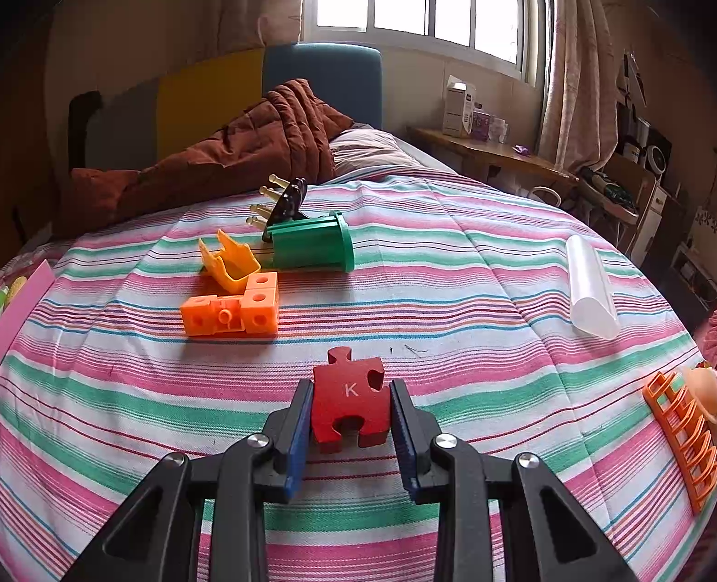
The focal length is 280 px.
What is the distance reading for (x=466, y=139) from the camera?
0.860 meters

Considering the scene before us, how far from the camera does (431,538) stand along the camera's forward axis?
0.245ft

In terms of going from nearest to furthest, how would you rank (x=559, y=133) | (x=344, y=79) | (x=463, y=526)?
1. (x=463, y=526)
2. (x=344, y=79)
3. (x=559, y=133)

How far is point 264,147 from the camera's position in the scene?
13.83 inches

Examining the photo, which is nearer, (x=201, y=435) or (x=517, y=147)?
(x=201, y=435)

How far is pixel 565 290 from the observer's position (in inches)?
8.23

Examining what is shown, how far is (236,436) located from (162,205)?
1.148 feet

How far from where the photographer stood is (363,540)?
0.075m

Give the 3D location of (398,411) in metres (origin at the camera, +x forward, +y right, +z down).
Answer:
(0.093, 0.014, 0.043)

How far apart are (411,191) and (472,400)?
29.9 cm

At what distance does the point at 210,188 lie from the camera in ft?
1.063

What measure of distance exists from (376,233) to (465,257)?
0.085 metres

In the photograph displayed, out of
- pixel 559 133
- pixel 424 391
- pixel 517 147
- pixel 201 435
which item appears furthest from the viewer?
pixel 559 133

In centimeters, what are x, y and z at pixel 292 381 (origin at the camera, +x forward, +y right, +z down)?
(13.7, -3.4, 4.6)

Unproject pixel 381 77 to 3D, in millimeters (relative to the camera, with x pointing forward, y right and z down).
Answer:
(724, 79, -700)

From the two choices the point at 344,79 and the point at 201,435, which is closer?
the point at 201,435

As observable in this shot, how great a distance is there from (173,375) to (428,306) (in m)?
0.168

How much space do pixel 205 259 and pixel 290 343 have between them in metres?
0.105

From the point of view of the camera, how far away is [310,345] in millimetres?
157

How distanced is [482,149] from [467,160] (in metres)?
0.067

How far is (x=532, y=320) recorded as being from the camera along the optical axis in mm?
179

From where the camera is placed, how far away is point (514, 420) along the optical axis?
11.8 centimetres

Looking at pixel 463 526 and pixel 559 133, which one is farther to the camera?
pixel 559 133
